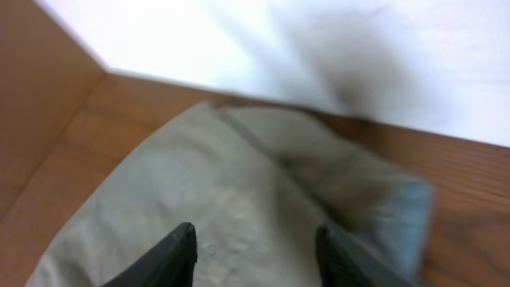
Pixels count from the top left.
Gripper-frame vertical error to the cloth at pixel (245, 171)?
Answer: 2.2in down
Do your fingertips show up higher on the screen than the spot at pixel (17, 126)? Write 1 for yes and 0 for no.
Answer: 0
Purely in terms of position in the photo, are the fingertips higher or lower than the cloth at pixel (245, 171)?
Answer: lower
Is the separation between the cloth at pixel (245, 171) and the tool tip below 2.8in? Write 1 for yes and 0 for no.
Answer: 0
